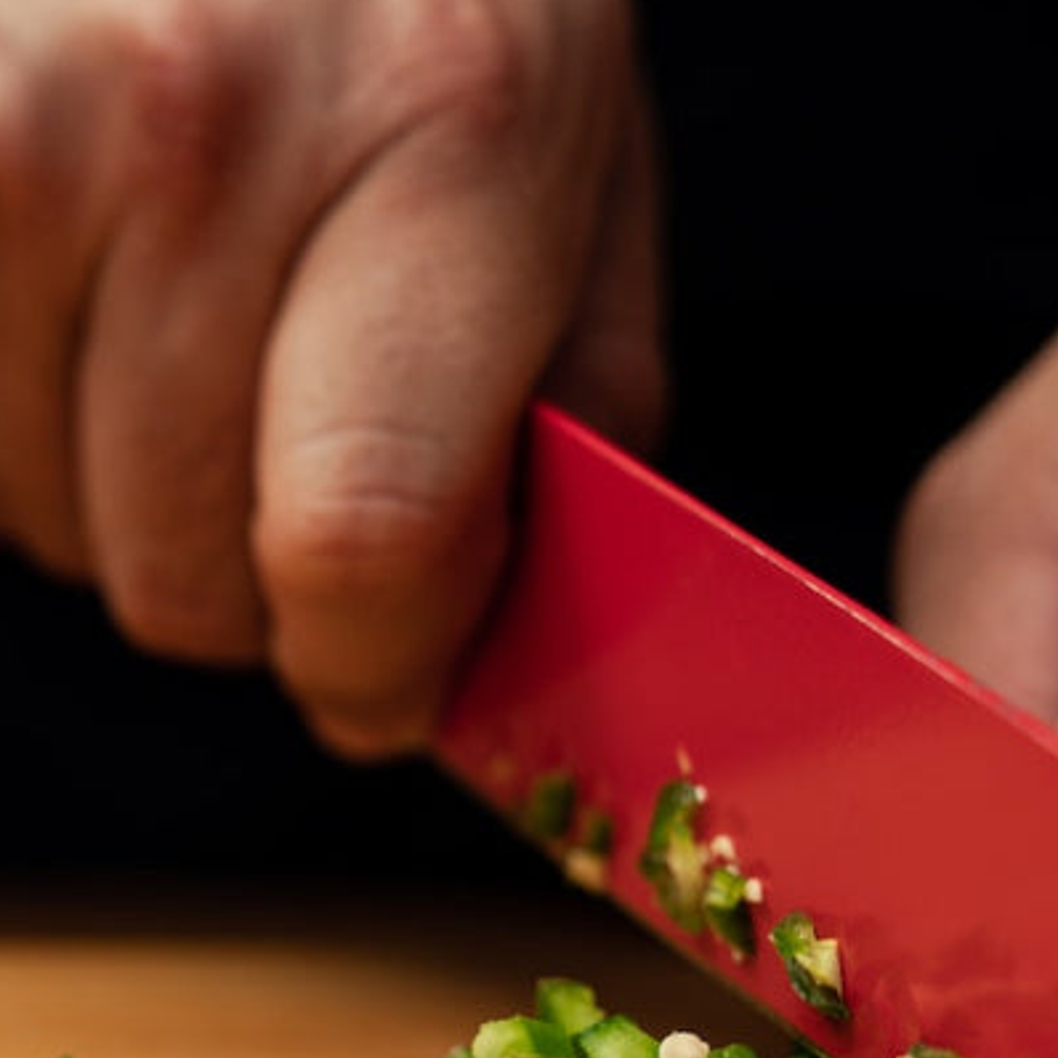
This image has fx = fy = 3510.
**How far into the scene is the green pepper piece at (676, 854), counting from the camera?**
That's 35.6 cm.

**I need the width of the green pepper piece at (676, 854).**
Just about 0.6 cm.

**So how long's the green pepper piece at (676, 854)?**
That's around 1.5 cm.

